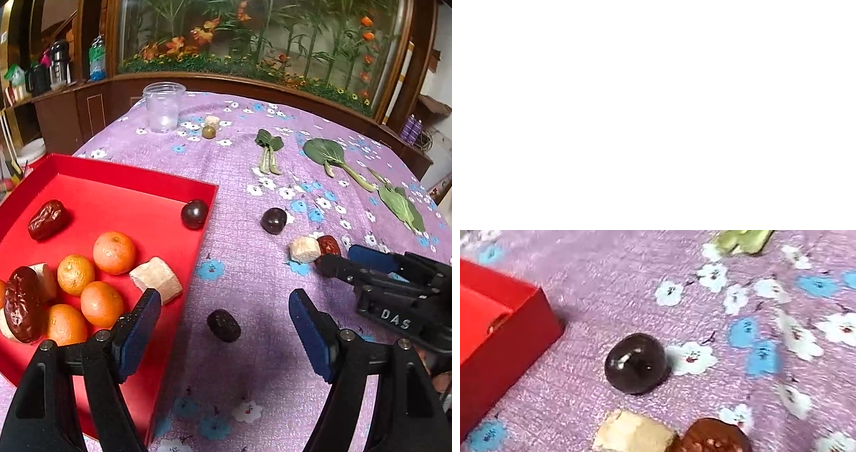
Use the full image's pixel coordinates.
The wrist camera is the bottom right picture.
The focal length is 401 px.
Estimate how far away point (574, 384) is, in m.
0.195
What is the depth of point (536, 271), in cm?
27.6
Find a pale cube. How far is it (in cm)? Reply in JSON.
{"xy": [633, 437], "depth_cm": 14.0}
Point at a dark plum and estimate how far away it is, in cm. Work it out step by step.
Position in the image: (636, 363)
Edges: (610, 384), (663, 346)
Size in pixels = sqrt((663 - 610)**2 + (384 - 346)**2) = 65 px
True size ~ 2.9 cm
Distance from the camera = focal length * true size / size in pixels = 401 * 2.9 / 65 = 17.9 cm
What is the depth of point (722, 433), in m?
0.138
